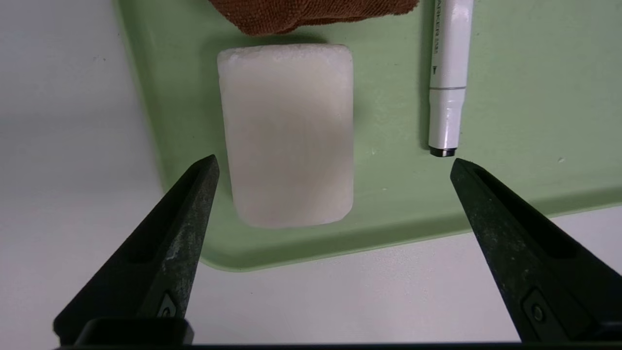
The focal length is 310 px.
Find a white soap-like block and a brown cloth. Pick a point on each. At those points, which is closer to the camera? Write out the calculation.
White soap-like block: pixel (285, 81), depth ≈ 13.8 cm
Brown cloth: pixel (264, 17), depth ≈ 10.9 cm
Comparison: 10.9 < 13.8
Answer: brown cloth
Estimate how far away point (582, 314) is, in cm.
6.4
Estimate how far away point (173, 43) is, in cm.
14.9
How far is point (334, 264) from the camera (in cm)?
20.3
